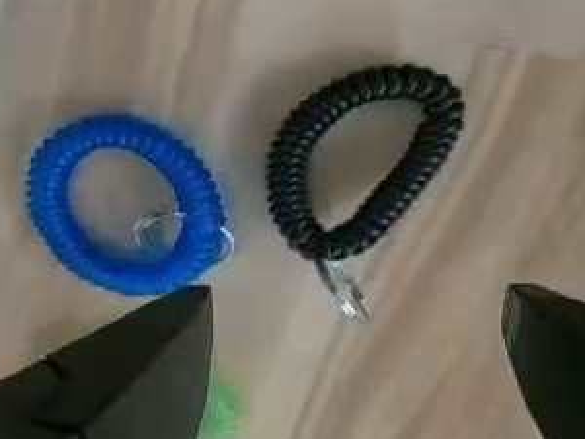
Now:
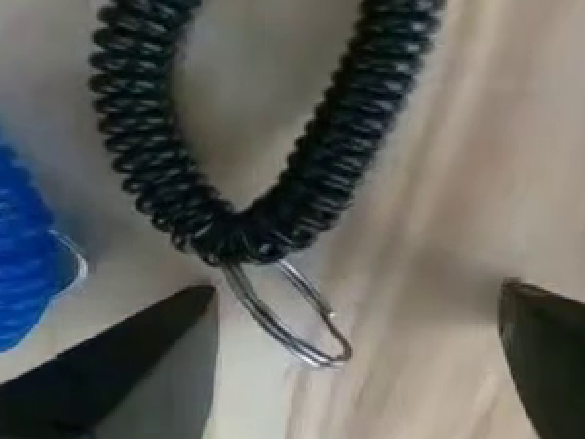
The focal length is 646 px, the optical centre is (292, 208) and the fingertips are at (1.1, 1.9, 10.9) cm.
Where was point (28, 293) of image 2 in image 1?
[200, 260]
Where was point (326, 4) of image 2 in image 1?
[396, 132]
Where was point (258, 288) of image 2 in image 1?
[331, 273]
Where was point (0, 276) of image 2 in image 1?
[190, 249]
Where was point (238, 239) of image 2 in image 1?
[324, 246]
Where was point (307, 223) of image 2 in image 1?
[361, 242]
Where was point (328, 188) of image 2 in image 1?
[377, 225]
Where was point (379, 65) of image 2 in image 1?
[416, 166]
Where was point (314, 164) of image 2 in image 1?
[373, 212]
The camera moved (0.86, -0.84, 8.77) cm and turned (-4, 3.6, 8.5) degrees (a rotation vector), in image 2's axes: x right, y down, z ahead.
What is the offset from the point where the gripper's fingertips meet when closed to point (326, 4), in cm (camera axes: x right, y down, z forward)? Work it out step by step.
Same point in image 1: (396, 132)
Lens distortion: small
With the camera's turn undone = (396, 132) rotated by (4, -3.6, -8.5) degrees = (340, 75)
Parallax in y = 75 - 4 = 71 px
Pixels from centre = 75 - 208 = -133 px
Depth = (focal length * move down - pixels from centre * move ahead) / parallax = (646 * (-0.84) - (-133) * 8.77) / 71 = (-542.64 - (-1166.41)) / 71 = 623.77 / 71 = 8.8 cm
Right of the camera = (x - centre x) * depth / focal length = (326 - 292) * 8.8 / 646 = 0.5 cm
Down from the camera = (y - centre y) * depth / focal length = (4 - 208) * 8.8 / 646 = -2.8 cm
Offset = (right, down, depth) - fingertips = (0.5, -2.8, 8.8) - (1.1, 1.9, 10.9) = (-0.6, -4.7, -2.1) cm
Between the fingers? no
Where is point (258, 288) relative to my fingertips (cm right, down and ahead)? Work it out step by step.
Same point in image 1: (331, 273)
Lens distortion: small
With the camera's turn undone = (331, 273) rotated by (4, -3.6, -8.5) degrees = (296, 224)
Parallax in y = 224 - 288 = -64 px
Pixels from centre = 224 - 208 = 16 px
Depth = (focal length * move down - pixels from centre * move ahead) / parallax = (646 * (-0.84) - 16 * 8.77) / (-64) = (-542.64 - 140.32) / (-64) = -682.96 / (-64) = 10.7 cm
Right of the camera = (x - centre x) * depth / focal length = (258 - 292) * 10.7 / 646 = -0.6 cm
Down from the camera = (y - centre y) * depth / focal length = (288 - 208) * 10.7 / 646 = 1.3 cm
Offset = (right, down, depth) - fingertips = (-0.6, 1.3, 10.7) - (1.1, 1.9, 10.9) = (-1.7, -0.6, -0.2) cm
Between the fingers? yes
